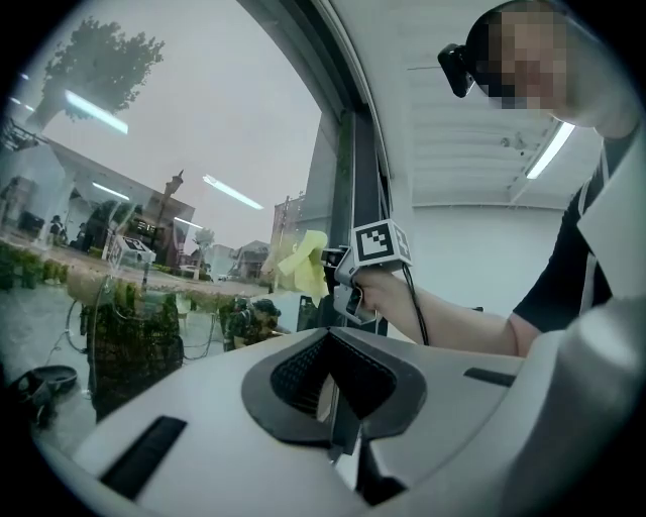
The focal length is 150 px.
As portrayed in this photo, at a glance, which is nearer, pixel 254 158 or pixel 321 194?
pixel 254 158

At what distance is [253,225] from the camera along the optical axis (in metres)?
0.448

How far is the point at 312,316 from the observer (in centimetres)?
61.8

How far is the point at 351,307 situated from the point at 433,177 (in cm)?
250.2

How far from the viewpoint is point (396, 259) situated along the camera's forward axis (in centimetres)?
19.1

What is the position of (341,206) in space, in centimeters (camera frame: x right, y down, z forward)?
(8.4, -23.6, 72.0)

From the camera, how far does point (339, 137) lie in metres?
0.870

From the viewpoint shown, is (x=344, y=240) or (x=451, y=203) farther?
(x=451, y=203)

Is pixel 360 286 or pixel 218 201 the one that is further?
pixel 218 201

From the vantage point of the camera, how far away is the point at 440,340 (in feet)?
0.565

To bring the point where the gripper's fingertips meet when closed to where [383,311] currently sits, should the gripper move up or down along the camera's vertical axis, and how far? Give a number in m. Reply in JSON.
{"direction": "down", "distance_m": 0.037}

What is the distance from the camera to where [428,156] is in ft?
4.867

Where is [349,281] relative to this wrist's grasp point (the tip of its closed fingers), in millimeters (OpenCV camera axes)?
(30, -14, 114)

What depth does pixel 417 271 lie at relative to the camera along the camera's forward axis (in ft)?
7.094

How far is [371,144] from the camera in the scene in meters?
0.773

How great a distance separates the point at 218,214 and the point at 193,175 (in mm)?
124

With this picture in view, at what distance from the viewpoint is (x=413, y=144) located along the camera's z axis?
1373mm

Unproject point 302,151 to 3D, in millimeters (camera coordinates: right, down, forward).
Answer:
(-100, -469, 613)

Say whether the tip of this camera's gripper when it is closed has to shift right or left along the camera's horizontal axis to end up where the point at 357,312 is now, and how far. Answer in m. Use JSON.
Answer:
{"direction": "right", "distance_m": 0.048}

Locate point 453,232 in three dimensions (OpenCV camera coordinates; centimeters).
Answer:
(208.8, -35.7, 201.3)

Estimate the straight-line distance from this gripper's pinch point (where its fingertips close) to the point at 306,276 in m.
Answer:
0.197

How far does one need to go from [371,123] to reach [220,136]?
0.952 m

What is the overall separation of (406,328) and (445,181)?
2.630 meters

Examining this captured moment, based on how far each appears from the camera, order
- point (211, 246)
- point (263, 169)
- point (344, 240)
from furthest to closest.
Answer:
1. point (344, 240)
2. point (263, 169)
3. point (211, 246)

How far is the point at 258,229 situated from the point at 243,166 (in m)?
0.210

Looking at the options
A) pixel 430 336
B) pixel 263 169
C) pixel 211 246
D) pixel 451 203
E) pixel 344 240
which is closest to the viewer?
pixel 430 336

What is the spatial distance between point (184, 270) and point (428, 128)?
2148 millimetres
